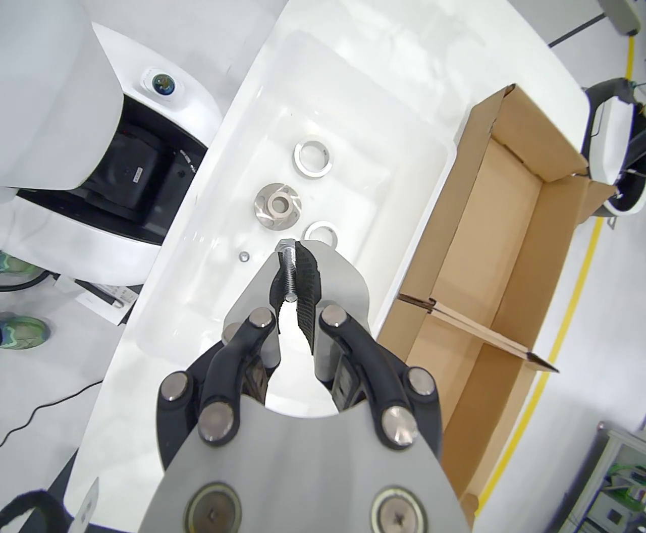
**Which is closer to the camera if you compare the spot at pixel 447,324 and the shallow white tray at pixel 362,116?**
The shallow white tray at pixel 362,116 is closer.

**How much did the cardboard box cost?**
The photo can't show what the cardboard box cost, so I can't tell.

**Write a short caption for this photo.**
Robot gripper holding a bolt over a white tray

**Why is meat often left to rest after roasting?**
Resting lets the juices settle back through the meat, so less runs out when it is carved.

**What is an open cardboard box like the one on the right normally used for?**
Packing, storing or shipping things

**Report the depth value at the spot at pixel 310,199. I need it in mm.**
305 mm from the camera.

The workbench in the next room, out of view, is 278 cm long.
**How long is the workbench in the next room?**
The workbench in the next room is 278 cm long.

